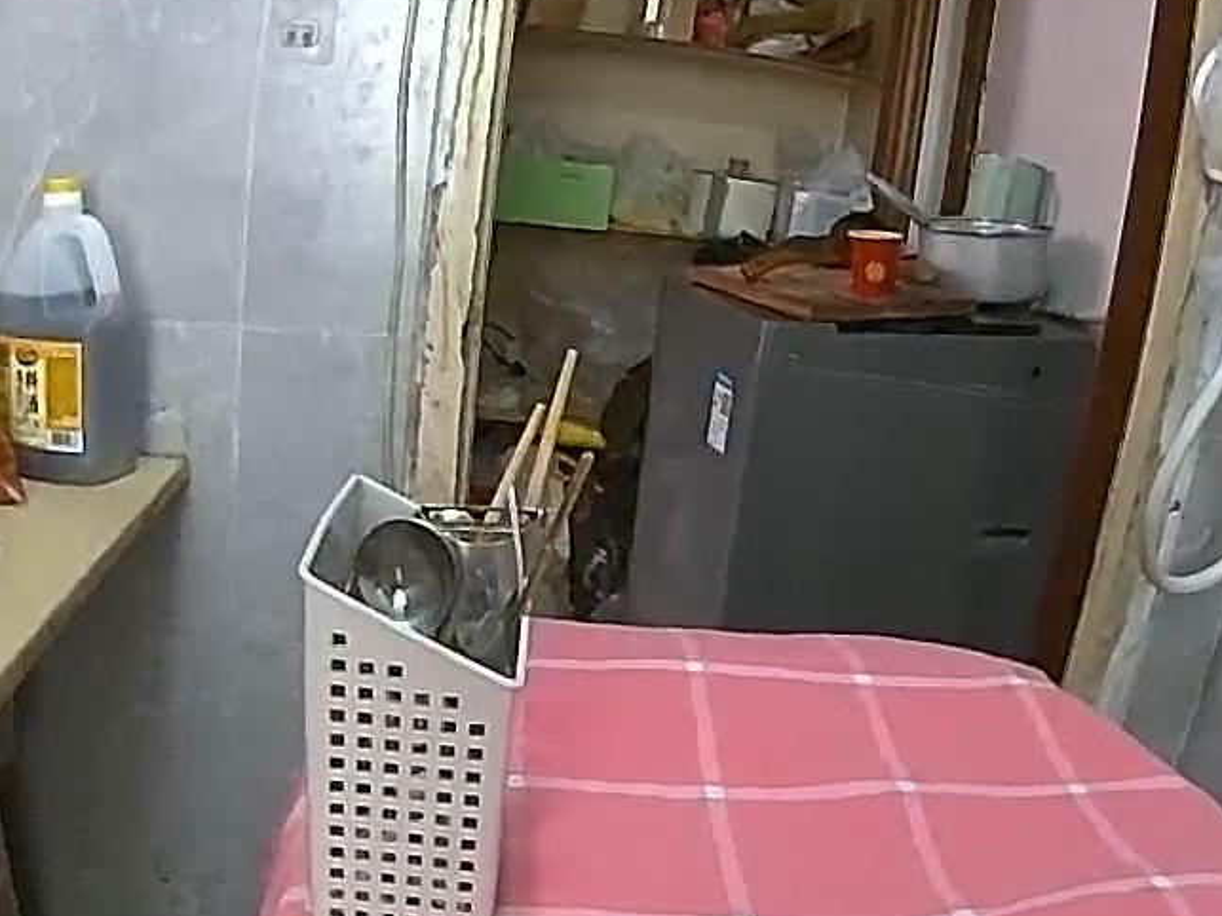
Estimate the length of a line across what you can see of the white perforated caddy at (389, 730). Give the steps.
Actual size ≈ 7.2 cm
Opposite edges: (306, 730), (510, 730)
Size in pixels = 510 − 306 = 204 px
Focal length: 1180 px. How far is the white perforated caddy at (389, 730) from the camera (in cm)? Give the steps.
Depth = focal length × actual size / size in pixels = 1180 × 7.2 / 204 = 41.6 cm
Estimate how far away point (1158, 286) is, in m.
1.08
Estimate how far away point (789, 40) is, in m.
2.10
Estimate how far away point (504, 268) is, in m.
2.24
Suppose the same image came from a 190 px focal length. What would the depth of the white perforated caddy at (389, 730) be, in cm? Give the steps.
Depth = focal length × actual size / size in pixels = 190 × 7.2 / 204 = 6.7 cm
